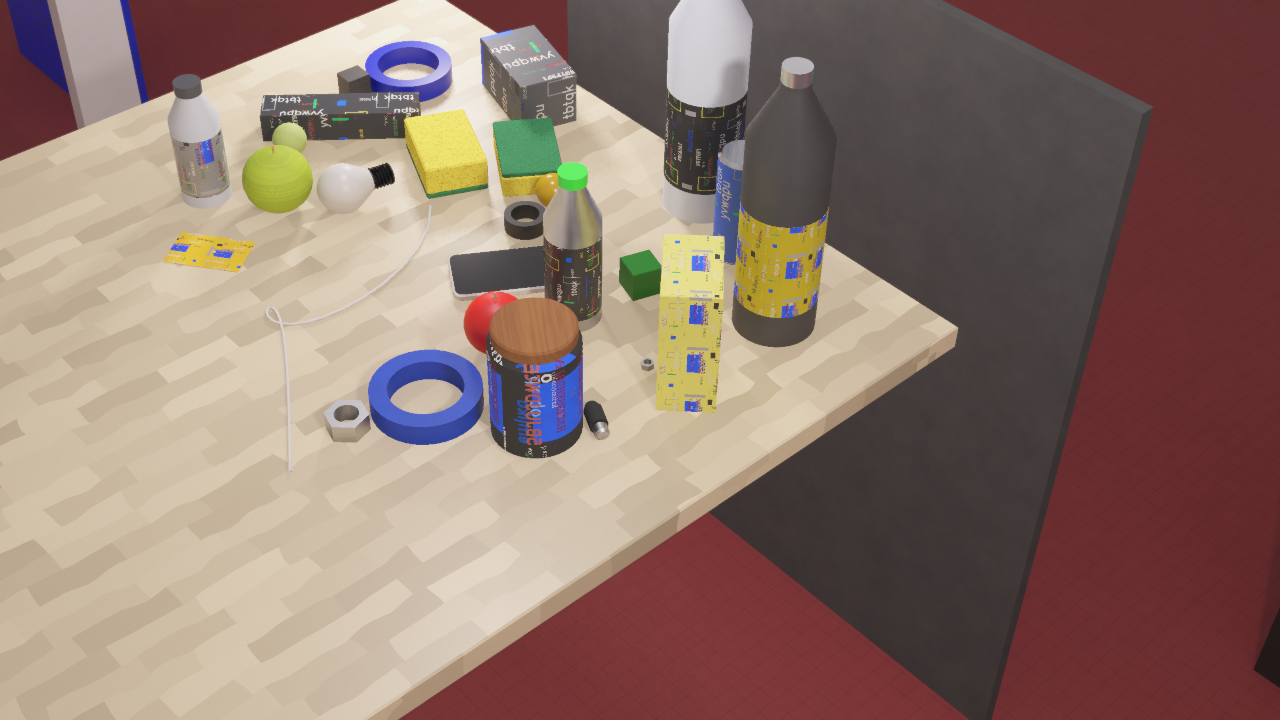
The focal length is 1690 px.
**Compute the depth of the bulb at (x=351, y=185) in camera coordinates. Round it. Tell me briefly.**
Around 6 ft.

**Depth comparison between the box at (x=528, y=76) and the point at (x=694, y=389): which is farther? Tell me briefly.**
The box at (x=528, y=76) is the more distant one.

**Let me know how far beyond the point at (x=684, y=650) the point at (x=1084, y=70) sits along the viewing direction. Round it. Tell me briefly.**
4 ft.

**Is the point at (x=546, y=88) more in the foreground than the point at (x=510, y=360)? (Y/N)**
N

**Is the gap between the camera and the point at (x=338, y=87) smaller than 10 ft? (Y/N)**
Y

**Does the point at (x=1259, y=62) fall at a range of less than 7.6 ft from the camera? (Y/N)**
N

